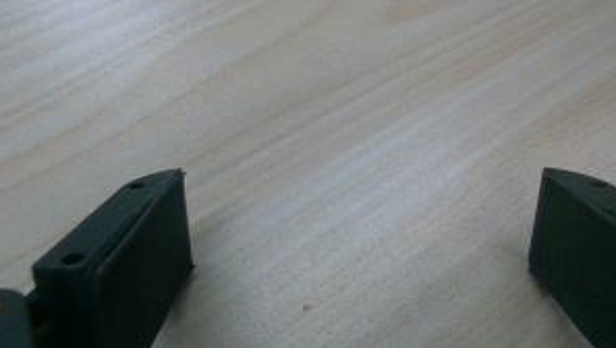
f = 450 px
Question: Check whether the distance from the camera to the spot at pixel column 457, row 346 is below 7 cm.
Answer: no

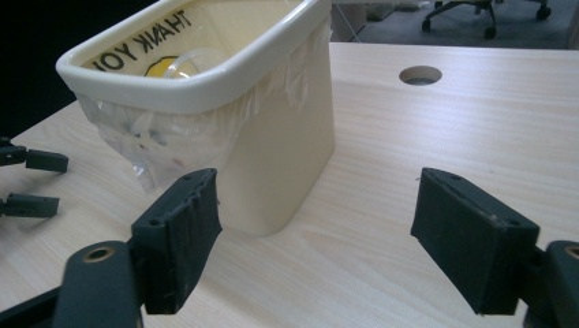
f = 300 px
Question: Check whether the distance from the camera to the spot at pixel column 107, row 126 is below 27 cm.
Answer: yes

